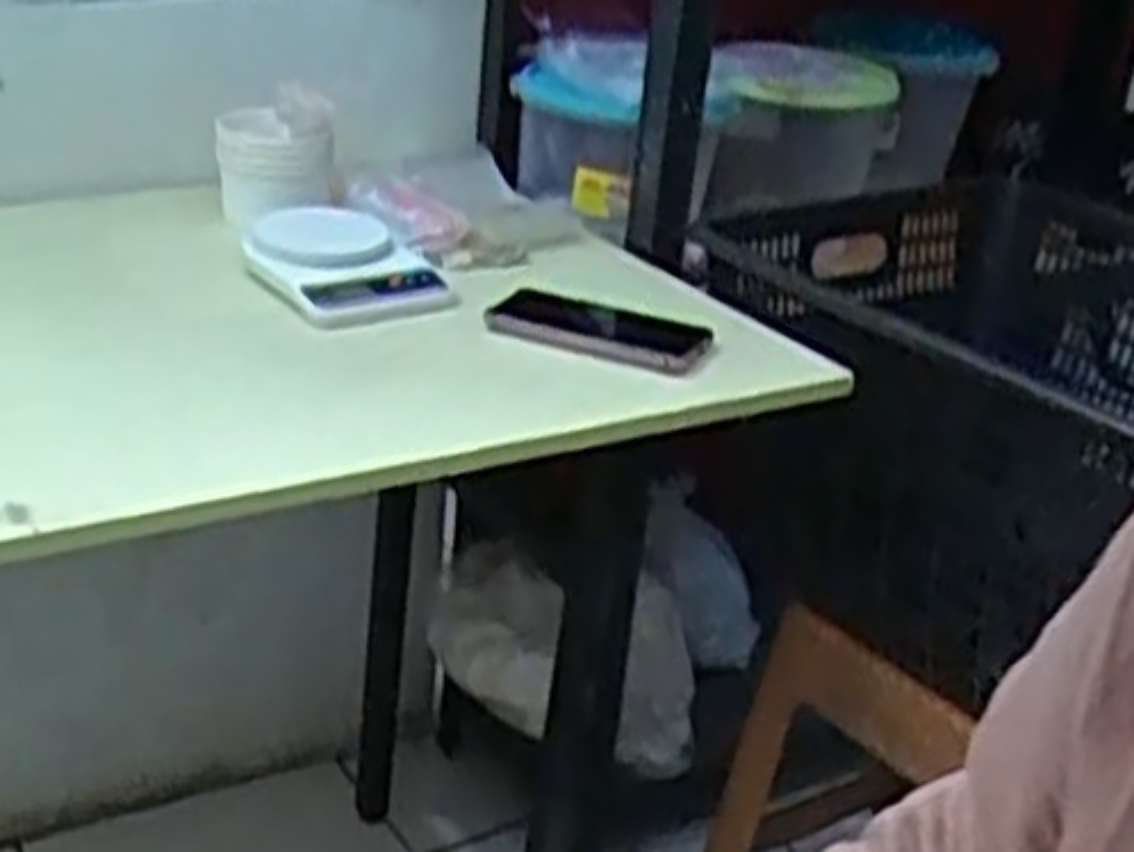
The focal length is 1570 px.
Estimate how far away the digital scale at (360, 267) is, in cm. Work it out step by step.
Edge pixels: (241, 235), (455, 301)
Real size ≈ 18.5 cm
Apparent size = √((455 − 241)² + (301 − 235)²) = 224 px
Distance from the camera = focal length × real size ÷ apparent size = 1570 × 18.5 ÷ 224 = 129.7 cm
